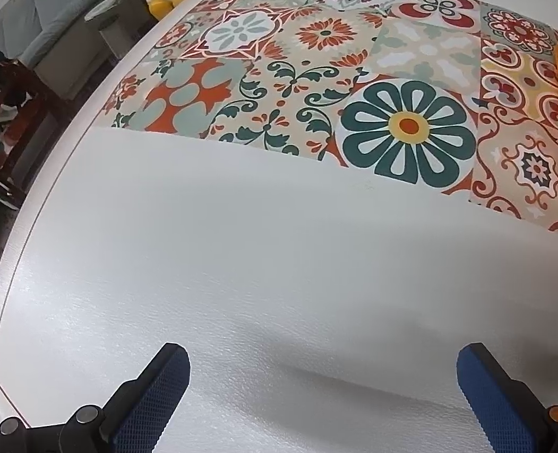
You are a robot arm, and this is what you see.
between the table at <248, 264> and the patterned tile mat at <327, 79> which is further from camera the patterned tile mat
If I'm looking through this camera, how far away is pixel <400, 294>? approximately 15.4 cm
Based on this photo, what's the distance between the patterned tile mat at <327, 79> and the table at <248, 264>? approximately 15.1 cm
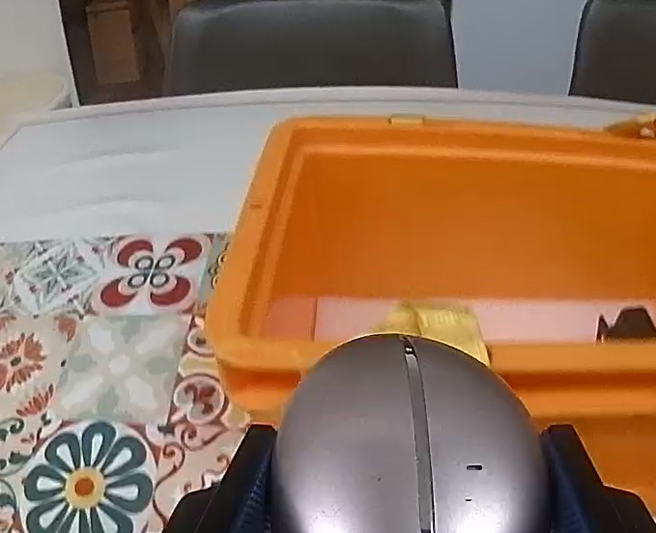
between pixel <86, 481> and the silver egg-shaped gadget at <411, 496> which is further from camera pixel <86, 481>
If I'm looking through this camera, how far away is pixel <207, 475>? approximately 33.4 cm
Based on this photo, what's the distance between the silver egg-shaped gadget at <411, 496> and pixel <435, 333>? approximately 11.4 cm
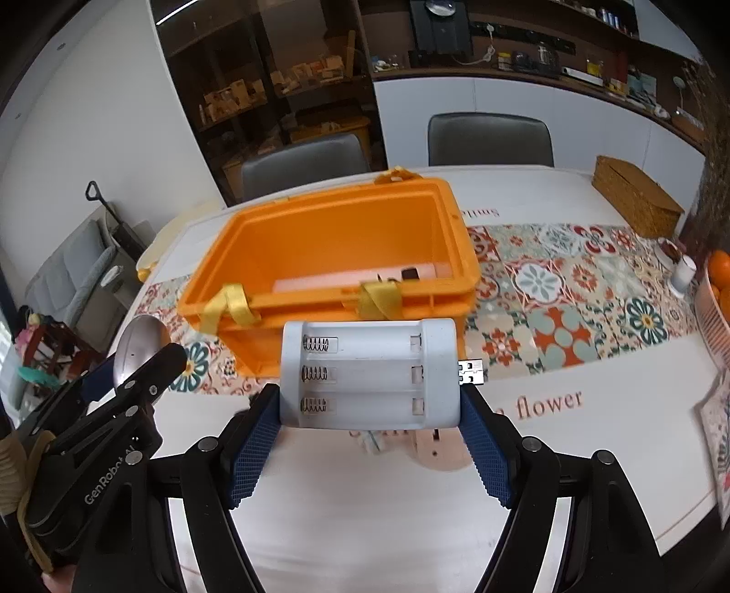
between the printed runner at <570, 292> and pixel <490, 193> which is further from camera pixel <490, 193>
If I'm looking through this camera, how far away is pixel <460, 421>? approximately 10.5 cm
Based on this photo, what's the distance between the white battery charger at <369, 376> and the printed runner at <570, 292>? approximately 38.2 cm
